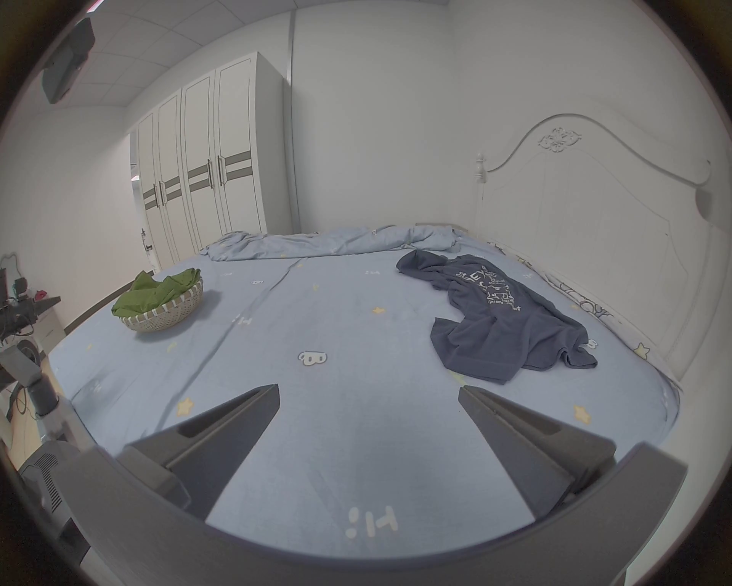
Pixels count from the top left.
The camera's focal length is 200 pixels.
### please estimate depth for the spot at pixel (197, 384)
The spot at pixel (197, 384) sits about 9.7 in away.

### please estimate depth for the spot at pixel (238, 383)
The spot at pixel (238, 383) sits about 10.3 in away.

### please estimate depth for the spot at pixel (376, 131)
The spot at pixel (376, 131) sits about 56.6 in away.

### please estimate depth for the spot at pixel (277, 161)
The spot at pixel (277, 161) sits about 55.7 in away.

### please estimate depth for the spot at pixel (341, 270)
The spot at pixel (341, 270) sits about 27.7 in away.

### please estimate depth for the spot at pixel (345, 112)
The spot at pixel (345, 112) sits about 53.8 in away.

